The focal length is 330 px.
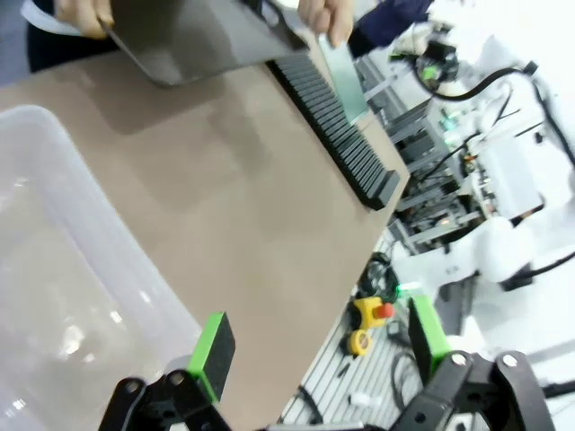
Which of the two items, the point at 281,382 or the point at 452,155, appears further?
the point at 452,155

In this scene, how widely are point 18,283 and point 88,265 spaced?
0.287 feet

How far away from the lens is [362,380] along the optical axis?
0.754 metres

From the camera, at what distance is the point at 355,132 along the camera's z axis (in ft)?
2.710

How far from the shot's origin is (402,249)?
1080 mm

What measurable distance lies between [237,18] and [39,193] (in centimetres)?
47.3

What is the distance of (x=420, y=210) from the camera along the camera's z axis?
2943 millimetres

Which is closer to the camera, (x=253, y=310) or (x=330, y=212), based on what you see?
(x=253, y=310)

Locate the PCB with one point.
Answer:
(342, 76)

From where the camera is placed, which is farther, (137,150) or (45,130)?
(137,150)

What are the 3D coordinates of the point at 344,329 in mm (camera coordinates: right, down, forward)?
(144, 275, 779)

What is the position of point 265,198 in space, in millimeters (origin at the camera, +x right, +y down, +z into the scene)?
(-37, -36, 551)

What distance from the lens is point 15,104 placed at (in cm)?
29.5

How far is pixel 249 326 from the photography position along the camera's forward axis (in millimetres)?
440

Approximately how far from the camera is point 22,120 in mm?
223

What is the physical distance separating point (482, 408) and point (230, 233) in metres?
0.421

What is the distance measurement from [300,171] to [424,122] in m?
2.052

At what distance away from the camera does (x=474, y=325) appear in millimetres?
1186
